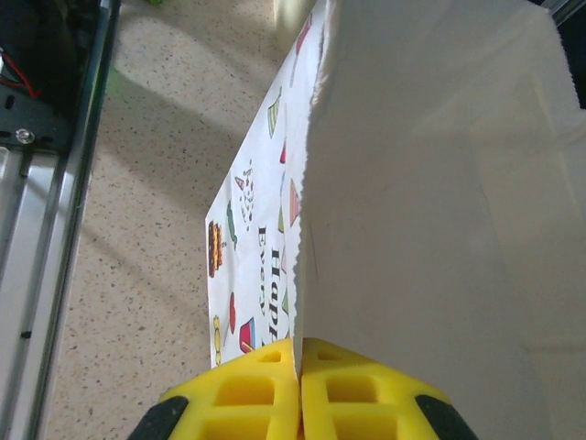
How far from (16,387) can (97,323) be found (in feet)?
0.230

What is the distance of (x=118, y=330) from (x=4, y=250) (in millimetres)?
120

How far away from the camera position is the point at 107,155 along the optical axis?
360mm

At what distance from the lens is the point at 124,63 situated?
0.399 m

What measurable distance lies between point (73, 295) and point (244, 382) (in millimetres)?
306

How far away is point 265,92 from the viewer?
442 mm

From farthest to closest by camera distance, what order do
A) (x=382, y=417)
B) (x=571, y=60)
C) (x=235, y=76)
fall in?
(x=571, y=60) → (x=235, y=76) → (x=382, y=417)

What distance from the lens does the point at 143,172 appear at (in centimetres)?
36.6

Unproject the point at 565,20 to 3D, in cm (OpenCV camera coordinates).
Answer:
(50.3, -37.6, 66.0)

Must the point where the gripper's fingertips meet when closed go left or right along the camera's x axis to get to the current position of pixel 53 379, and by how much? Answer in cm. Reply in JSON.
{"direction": "left", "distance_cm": 19.8}

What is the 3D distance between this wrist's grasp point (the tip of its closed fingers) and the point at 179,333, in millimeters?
267

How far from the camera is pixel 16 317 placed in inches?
11.64

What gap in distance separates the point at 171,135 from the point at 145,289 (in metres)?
0.167

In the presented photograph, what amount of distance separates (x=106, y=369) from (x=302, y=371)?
0.297m

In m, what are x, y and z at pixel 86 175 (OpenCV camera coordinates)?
(-0.204, -0.047, 0.349)

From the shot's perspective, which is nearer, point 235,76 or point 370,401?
point 370,401

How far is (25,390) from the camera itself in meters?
0.282

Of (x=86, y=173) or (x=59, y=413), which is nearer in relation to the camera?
(x=59, y=413)

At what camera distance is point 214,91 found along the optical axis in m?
0.422

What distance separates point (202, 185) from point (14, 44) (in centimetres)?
19.2

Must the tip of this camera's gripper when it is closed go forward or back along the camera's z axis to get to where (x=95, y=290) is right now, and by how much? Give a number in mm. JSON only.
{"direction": "forward", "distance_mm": 226}

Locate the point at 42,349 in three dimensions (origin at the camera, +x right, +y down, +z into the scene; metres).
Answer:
(-0.208, 0.104, 0.293)

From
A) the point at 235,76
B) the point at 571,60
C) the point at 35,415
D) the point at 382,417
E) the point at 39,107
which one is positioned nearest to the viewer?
the point at 382,417

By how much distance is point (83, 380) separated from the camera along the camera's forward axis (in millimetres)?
295

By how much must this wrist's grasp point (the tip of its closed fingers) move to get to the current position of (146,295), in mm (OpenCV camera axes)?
(-138, 32, 237)

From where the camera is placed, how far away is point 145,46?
1.357 ft

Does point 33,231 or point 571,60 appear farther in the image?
point 571,60
